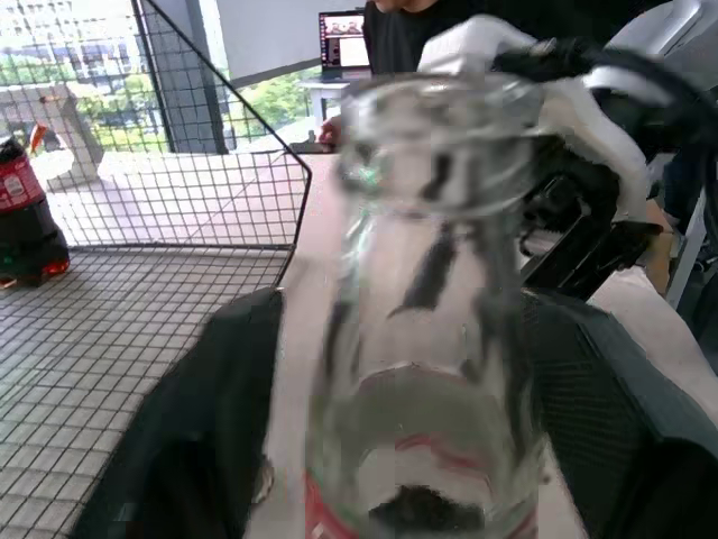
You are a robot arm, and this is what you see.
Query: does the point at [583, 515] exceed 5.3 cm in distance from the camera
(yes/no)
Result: Yes
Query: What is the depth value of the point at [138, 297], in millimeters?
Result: 338 mm
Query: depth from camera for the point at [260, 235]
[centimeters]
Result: 40.3 cm
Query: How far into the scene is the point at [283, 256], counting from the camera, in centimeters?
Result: 37.4 cm
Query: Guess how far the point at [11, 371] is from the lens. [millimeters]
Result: 270 mm
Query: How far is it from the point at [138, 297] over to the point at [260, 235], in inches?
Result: 4.6 in
